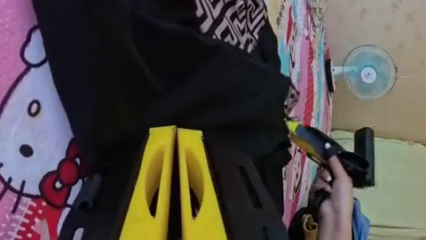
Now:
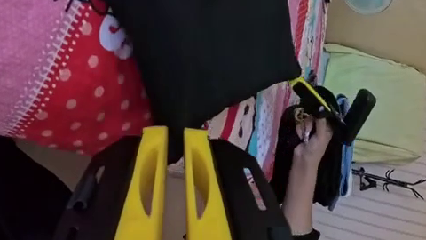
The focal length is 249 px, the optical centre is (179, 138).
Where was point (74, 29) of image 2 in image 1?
[23, 229]
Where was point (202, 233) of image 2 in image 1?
moved
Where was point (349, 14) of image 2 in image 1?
[354, 102]
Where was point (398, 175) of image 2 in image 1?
out of view
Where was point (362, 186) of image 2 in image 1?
out of view
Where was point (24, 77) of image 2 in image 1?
out of view
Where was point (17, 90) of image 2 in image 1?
out of view
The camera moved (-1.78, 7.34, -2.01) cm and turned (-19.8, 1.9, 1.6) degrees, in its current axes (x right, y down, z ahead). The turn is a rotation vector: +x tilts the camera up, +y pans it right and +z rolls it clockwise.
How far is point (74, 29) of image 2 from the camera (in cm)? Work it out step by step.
Match in image 1: (23, 229)
Lens distortion: too large to triangulate
Depth by eye ≈ 13.2 cm
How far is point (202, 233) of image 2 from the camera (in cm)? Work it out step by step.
Match in image 1: it moved, so can't triangulate
Depth by eye ≈ 7.5 cm
